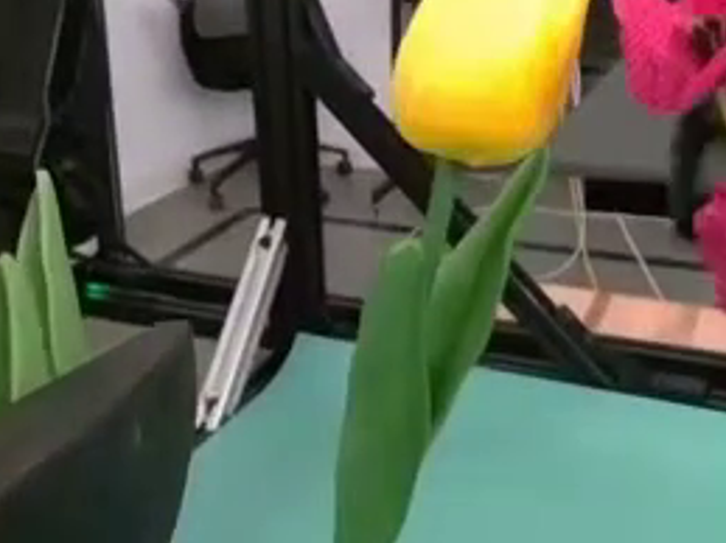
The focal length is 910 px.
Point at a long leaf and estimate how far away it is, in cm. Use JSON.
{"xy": [385, 438], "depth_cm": 17.1}
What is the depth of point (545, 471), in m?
0.528
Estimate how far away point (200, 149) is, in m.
3.620
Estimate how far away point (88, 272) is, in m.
0.785
